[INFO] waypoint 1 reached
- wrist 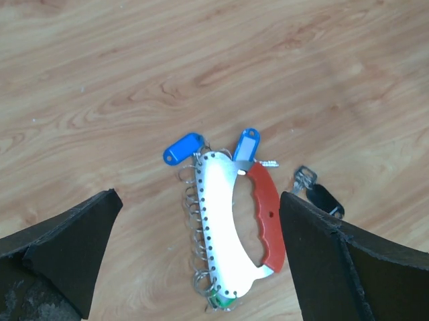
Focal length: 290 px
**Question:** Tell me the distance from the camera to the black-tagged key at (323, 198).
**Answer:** 12.7 inches.

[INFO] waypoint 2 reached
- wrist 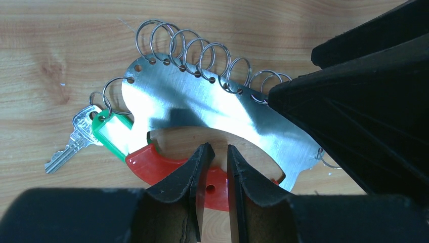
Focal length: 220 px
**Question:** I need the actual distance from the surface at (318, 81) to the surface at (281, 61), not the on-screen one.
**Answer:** 2.6 inches.

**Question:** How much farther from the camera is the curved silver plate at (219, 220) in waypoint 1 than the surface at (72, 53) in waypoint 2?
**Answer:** 6.8 inches.

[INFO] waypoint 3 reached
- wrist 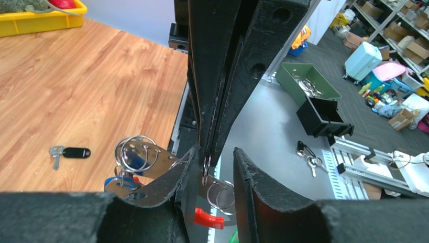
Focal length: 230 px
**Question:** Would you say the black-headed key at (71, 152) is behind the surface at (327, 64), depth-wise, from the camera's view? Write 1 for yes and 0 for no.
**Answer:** 0

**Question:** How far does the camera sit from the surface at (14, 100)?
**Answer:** 18.8 inches.

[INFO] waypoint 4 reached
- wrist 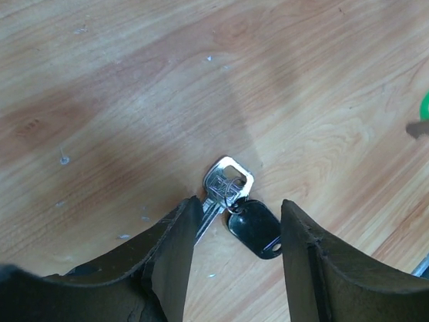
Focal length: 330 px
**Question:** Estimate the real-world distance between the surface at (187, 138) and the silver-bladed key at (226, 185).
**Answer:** 1.2 inches.

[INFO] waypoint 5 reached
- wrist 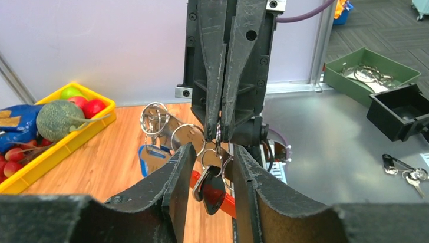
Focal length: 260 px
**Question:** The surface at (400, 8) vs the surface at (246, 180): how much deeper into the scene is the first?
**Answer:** 122.3 inches.

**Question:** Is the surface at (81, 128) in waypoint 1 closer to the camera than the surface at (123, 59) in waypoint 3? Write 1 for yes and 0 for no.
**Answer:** 1

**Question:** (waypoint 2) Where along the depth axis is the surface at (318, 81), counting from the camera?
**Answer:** 3.6 inches.

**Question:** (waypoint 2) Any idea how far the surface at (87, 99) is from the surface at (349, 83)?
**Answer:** 5.5 inches.

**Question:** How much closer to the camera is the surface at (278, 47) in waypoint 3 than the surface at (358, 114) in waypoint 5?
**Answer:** 25.0 inches.

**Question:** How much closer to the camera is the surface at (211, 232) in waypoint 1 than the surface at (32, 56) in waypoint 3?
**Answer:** 10.7 inches.

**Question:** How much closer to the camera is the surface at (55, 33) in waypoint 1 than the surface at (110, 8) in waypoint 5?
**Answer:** 14.4 inches.

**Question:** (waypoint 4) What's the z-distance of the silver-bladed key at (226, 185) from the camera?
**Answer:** 6.2 inches.

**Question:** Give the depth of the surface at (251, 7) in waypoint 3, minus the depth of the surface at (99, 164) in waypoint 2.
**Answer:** -1.7 inches.

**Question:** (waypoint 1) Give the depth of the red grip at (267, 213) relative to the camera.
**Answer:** 12.3 inches.

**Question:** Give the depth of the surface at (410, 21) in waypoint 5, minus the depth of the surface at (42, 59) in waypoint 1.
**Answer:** 101.3 inches.

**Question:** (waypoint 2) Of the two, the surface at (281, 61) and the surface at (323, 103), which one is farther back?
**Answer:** The surface at (281, 61).

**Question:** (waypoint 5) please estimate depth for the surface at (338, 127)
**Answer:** 28.1 inches.

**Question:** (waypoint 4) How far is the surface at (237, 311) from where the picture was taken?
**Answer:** 7.4 inches.

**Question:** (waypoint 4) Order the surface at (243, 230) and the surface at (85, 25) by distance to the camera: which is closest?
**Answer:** The surface at (85, 25).

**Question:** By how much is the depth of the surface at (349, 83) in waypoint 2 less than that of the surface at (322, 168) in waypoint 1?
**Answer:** 10.2 inches.

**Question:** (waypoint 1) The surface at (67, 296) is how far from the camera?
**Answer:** 3.7 inches.

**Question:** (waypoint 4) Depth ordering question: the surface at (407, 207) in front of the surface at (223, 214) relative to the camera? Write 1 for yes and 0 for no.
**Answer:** 0

